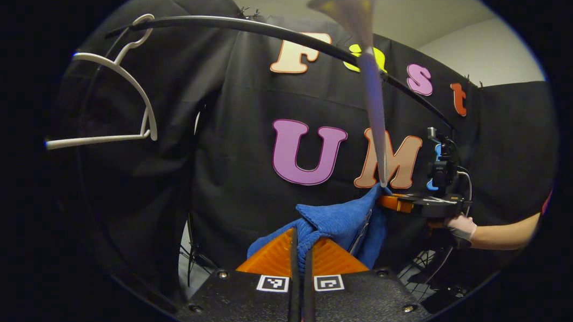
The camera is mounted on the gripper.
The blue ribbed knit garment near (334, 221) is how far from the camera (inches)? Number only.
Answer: 5.5
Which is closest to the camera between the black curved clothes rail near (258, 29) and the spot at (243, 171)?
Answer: black curved clothes rail near (258, 29)
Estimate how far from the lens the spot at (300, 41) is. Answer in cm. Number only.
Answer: 16.1
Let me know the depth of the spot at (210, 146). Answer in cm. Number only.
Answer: 70.7
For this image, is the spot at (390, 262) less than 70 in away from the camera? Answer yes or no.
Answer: Yes
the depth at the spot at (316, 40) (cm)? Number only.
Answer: 16.3
